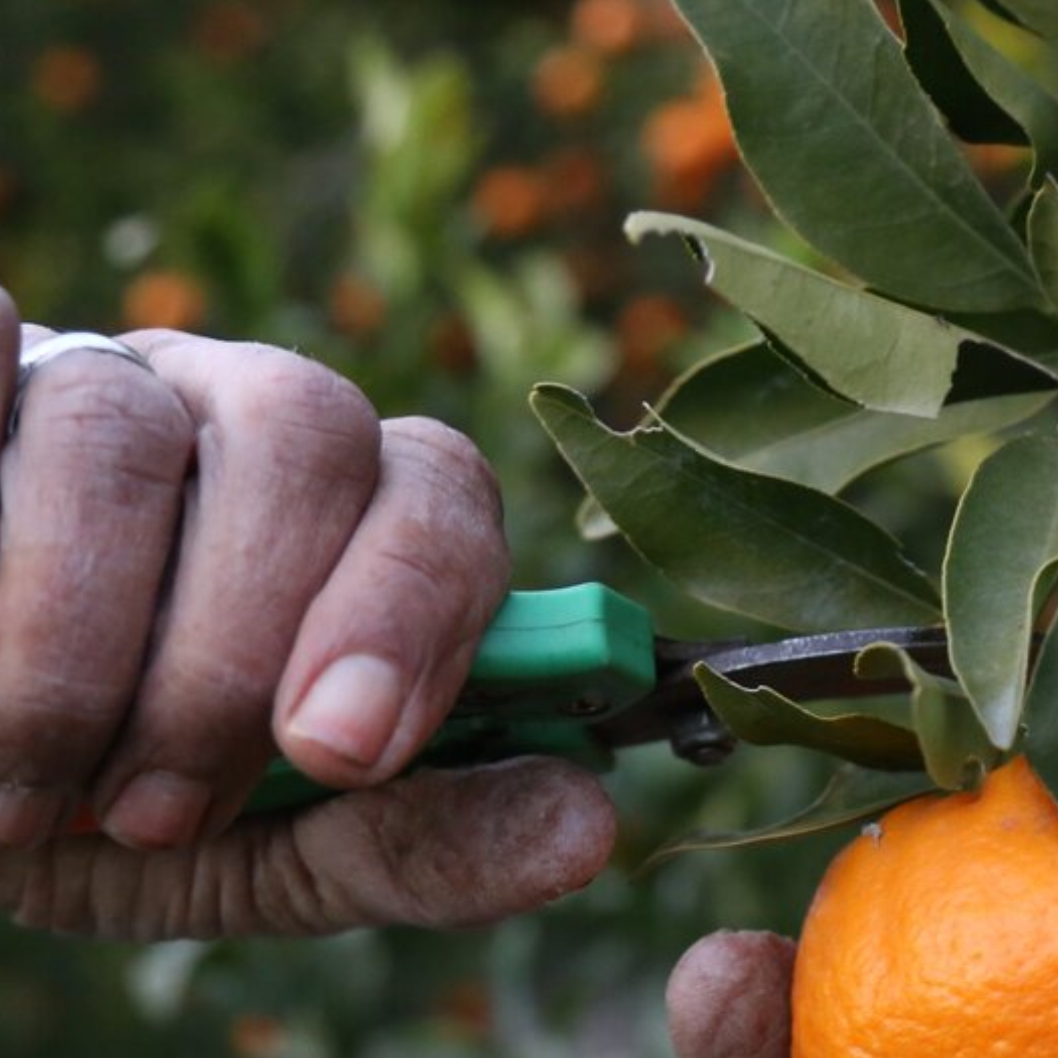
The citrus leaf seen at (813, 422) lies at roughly 0.476 metres from the camera.
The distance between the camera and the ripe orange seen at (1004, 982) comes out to 0.431 metres.
